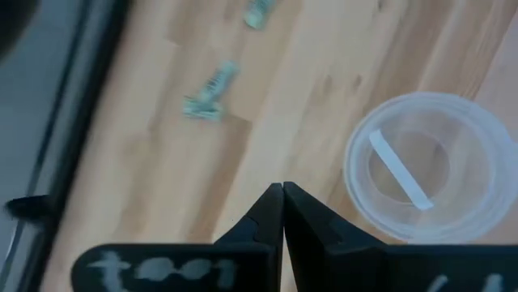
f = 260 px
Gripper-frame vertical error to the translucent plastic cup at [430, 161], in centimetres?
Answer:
down 3.2 centimetres
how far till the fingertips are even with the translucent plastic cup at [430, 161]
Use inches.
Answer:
roughly 4.4 inches
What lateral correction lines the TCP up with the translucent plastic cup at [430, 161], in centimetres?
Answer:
right 13.6 centimetres
